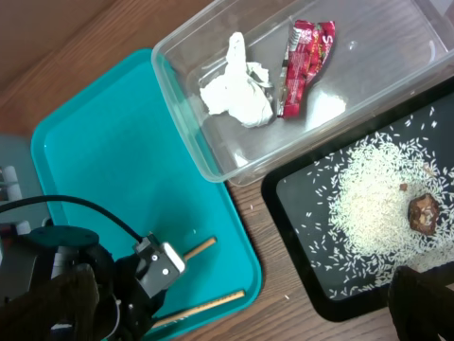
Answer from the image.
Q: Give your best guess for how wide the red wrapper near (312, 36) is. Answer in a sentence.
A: The red wrapper near (312, 36) is roughly 4.4 cm across.
